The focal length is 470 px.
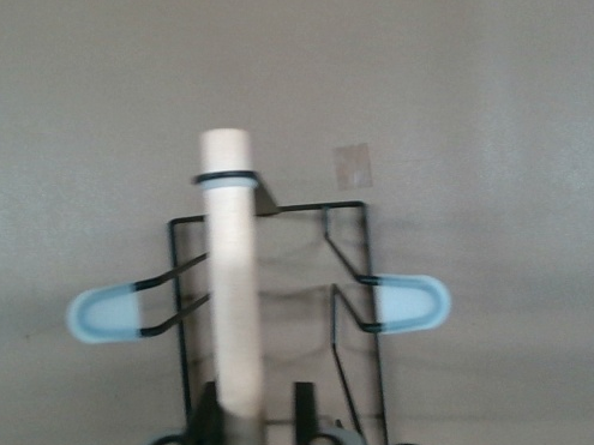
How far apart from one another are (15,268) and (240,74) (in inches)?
8.10

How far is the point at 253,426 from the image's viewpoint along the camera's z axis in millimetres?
140

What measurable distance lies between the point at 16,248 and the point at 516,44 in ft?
1.213

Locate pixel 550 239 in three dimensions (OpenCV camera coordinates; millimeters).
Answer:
(169, 11, 310)

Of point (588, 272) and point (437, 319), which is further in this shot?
point (588, 272)

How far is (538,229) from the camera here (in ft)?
1.020

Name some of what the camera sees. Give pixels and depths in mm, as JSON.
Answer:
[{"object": "rod", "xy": [229, 277], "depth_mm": 138}]

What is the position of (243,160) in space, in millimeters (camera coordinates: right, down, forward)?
(-16, -19, 141)

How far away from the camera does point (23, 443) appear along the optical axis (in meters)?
0.312

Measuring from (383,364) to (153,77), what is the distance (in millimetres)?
251

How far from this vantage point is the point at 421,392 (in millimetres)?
308

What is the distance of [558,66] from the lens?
0.315m

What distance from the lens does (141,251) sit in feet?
1.037

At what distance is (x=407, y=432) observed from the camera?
30.7 cm

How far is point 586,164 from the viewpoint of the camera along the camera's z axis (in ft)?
1.023

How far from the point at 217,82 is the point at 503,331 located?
256mm

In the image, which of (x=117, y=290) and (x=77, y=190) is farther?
(x=77, y=190)
